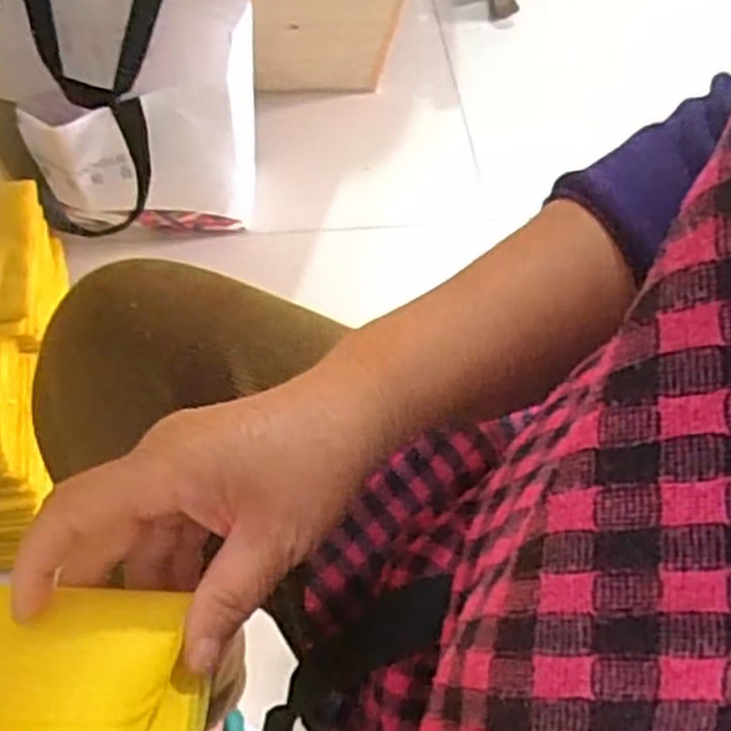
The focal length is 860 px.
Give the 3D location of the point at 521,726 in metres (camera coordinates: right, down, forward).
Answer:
(0.030, 0.070, 0.162)

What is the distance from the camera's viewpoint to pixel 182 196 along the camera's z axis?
95.8cm

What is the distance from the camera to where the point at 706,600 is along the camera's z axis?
15.2cm

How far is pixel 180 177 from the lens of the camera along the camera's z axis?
0.932 m

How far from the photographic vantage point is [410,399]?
0.305 metres

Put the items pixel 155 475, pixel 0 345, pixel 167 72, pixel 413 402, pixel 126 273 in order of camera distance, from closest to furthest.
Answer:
pixel 155 475, pixel 413 402, pixel 126 273, pixel 0 345, pixel 167 72

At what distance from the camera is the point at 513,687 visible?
16.5cm

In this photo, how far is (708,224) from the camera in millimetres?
164

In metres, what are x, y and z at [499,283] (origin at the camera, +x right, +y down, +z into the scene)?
(0.050, -0.029, 0.330)

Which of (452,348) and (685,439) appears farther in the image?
(452,348)

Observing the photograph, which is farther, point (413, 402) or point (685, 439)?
point (413, 402)

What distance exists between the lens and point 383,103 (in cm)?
119.2

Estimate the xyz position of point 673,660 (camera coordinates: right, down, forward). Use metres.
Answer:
(0.054, 0.053, 0.153)

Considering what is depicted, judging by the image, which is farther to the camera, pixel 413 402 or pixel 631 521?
pixel 413 402

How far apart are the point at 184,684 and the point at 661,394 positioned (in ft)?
0.631

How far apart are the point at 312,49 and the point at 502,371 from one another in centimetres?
86.1

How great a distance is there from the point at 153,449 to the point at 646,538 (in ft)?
0.572

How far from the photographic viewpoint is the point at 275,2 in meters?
0.984

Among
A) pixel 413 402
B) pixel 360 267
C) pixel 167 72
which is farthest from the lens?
pixel 360 267

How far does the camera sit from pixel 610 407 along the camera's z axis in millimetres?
167

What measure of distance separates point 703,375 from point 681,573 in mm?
36

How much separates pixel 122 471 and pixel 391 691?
0.401 feet

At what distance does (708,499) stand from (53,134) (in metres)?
0.785
